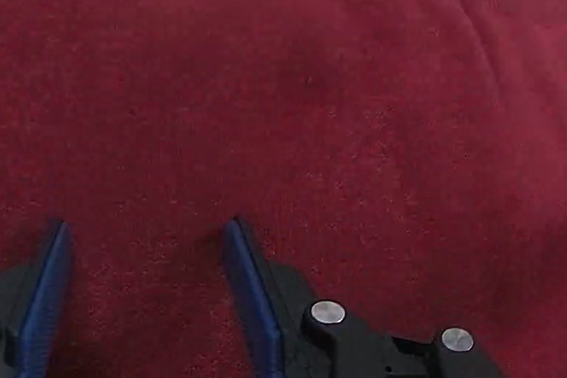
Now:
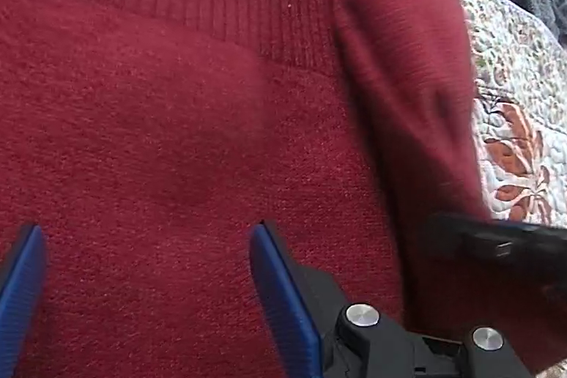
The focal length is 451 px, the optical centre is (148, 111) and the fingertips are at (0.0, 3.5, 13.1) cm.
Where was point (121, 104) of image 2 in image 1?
[178, 53]
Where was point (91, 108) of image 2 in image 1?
[148, 63]
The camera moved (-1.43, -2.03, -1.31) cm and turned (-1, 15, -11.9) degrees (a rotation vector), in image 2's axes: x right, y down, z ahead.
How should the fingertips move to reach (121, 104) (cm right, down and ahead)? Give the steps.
Match in image 1: (178, 53)
Lens distortion: small
With the camera's turn undone = (178, 53) rotated by (1, -15, 11.9) degrees = (72, 39)
Shift in y = 39 - 104 = -65 px
Pixels from centre = 39 - 111 = -72 px
Depth = (focal length * move down - pixels from centre * move ahead) / shift = (451 * (-2.03) - (-72) * (-1.31)) / (-65) = (-915.53 - 94.32) / (-65) = -1009.85 / (-65) = 15.5 cm
Right of the camera = (x - centre x) * depth / focal length = (121 - 148) * 15.5 / 451 = -0.9 cm
Down from the camera = (y - centre y) * depth / focal length = (104 - 111) * 15.5 / 451 = -0.2 cm
From the fingertips = (right, down, depth) - fingertips = (-0.9, -0.2, 15.5) - (0.0, 3.5, 13.1) = (-0.9, -3.7, 2.4) cm
Between the fingers? no
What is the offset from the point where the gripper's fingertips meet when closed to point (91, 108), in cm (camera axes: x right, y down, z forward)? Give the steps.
Match in image 1: (148, 63)
Lens distortion: small
With the camera's turn undone = (148, 63) rotated by (1, -15, 11.9) degrees = (39, 42)
Shift in y = 42 - 108 = -66 px
Pixels from centre = 42 - 111 = -69 px
Depth = (focal length * move down - pixels from centre * move ahead) / shift = (451 * (-2.03) - (-69) * (-1.31)) / (-66) = (-915.53 - 90.39) / (-66) = -1005.92 / (-66) = 15.2 cm
Right of the camera = (x - centre x) * depth / focal length = (91 - 148) * 15.2 / 451 = -1.9 cm
Down from the camera = (y - centre y) * depth / focal length = (108 - 111) * 15.2 / 451 = -0.1 cm
From the fingertips = (right, down, depth) - fingertips = (-1.9, -0.1, 15.2) - (0.0, 3.5, 13.1) = (-1.9, -3.6, 2.1) cm
Between the fingers? no
